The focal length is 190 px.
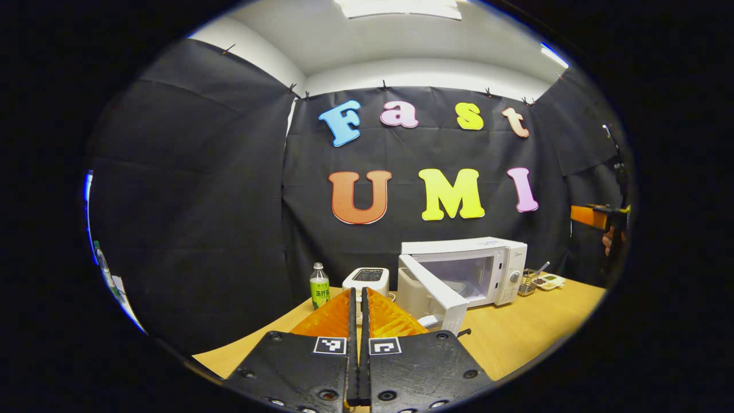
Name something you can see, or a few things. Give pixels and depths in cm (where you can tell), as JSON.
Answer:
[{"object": "white microwave", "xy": [504, 258], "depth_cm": 42.9}, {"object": "wooden table", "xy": [516, 332]}, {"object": "little white tray", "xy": [549, 280]}, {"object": "green-labelled bottle", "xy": [319, 285], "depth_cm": 51.6}, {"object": "white toaster", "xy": [367, 279], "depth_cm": 51.9}]

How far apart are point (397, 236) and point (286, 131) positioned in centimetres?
96.7

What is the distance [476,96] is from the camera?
0.903 m

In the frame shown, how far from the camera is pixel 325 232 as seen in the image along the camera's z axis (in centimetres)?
93.1

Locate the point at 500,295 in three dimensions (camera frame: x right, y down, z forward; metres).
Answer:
(0.444, 0.316, 0.412)

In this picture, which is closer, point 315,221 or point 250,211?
point 250,211

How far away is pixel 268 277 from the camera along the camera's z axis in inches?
31.85

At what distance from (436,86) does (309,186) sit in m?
1.205

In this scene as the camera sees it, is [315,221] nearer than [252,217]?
No

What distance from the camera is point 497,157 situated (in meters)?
0.860

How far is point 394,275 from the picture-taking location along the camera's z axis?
34.23 inches

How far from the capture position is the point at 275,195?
91.7 centimetres

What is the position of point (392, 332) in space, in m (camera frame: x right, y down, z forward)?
(0.015, 0.077, 0.079)

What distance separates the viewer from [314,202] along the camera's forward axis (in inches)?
37.76

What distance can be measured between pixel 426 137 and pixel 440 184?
1.088 ft

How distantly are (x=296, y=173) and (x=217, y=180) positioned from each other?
1.558 feet

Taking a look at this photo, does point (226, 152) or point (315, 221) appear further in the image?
point (315, 221)

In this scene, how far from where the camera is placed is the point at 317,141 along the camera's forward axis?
1.015m
